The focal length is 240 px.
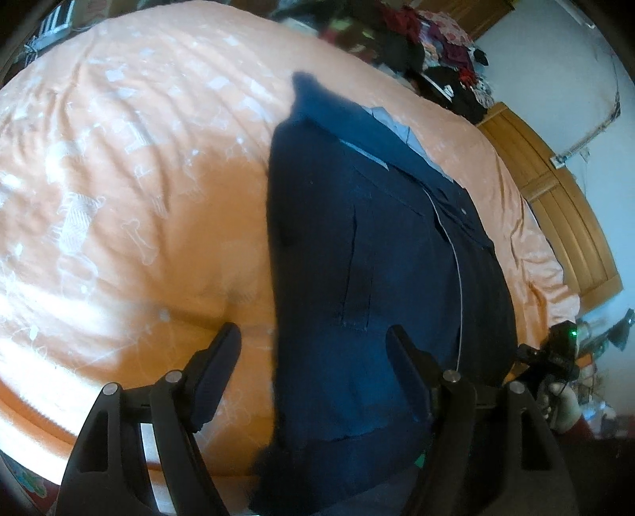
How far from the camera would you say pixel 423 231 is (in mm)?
282

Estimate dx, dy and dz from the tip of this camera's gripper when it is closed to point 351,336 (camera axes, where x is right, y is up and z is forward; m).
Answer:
(0.024, -0.013, 0.027)

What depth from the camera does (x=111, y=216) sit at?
9.9 centimetres

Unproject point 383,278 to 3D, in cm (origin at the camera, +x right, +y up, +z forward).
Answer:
(5.8, -1.2, 20.1)

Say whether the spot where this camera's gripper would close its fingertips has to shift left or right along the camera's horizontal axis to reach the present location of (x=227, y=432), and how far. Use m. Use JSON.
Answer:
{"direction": "left", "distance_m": 0.045}

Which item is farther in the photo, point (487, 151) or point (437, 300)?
point (487, 151)

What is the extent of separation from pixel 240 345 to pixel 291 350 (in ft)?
0.114

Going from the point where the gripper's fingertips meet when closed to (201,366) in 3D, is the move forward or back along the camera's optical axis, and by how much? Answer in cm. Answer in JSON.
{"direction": "back", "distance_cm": 5.6}

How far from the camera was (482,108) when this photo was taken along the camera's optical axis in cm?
119.6

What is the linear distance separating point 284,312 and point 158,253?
0.082 metres

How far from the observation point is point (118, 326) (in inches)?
3.29

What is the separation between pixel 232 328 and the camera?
10.5cm

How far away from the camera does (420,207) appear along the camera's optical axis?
312 mm

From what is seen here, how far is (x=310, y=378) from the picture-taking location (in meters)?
0.132

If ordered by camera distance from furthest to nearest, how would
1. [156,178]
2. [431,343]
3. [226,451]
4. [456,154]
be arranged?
[456,154], [431,343], [156,178], [226,451]

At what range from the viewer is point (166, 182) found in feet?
0.432

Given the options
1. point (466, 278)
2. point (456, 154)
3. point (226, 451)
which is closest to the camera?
point (226, 451)

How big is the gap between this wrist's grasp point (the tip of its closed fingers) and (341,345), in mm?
31

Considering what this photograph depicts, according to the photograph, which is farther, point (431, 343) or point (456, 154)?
point (456, 154)

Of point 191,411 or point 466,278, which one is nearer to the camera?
point 191,411

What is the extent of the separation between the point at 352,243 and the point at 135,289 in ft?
0.529

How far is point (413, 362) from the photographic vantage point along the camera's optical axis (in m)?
0.081

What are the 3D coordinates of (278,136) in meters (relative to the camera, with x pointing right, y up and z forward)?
(-0.039, 0.135, 0.227)

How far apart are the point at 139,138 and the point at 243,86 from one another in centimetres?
18.8

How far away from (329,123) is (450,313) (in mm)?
286

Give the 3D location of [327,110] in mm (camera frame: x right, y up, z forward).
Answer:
(17, 234, 314)
